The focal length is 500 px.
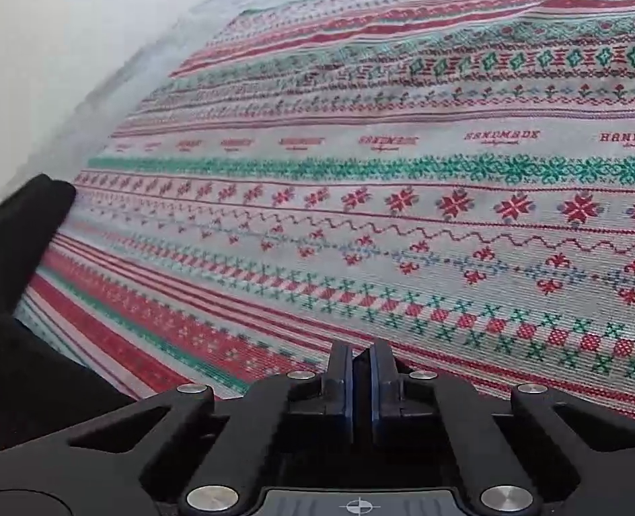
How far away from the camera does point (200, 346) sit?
0.764 feet

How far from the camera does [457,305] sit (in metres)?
0.17

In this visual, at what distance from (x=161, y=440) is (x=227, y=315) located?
0.17 m

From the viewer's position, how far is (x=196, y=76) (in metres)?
0.52

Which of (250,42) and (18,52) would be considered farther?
(18,52)

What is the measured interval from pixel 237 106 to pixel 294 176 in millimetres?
144

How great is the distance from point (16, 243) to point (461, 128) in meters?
0.42

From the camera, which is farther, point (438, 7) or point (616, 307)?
point (438, 7)

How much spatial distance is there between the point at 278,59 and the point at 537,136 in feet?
0.94

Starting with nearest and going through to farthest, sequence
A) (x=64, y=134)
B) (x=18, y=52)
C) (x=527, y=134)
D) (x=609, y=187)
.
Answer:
1. (x=609, y=187)
2. (x=527, y=134)
3. (x=64, y=134)
4. (x=18, y=52)

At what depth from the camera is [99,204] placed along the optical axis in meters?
0.44

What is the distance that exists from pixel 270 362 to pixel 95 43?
147.8 cm

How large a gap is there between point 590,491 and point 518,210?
5.87 inches

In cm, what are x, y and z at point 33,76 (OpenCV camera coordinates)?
(-82.3, -49.9, 119.9)

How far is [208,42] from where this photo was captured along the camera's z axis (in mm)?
628

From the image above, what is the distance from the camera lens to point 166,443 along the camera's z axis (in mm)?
69

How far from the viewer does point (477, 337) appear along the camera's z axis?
16.1 cm

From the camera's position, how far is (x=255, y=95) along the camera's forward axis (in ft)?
1.31

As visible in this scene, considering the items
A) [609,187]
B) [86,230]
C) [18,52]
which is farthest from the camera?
[18,52]

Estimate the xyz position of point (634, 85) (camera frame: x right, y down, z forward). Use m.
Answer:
(0.152, -0.083, 0.196)

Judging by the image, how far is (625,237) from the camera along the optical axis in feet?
0.50

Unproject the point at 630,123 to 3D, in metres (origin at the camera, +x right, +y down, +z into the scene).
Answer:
(0.137, -0.058, 0.183)

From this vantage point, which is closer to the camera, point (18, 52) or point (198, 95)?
point (198, 95)
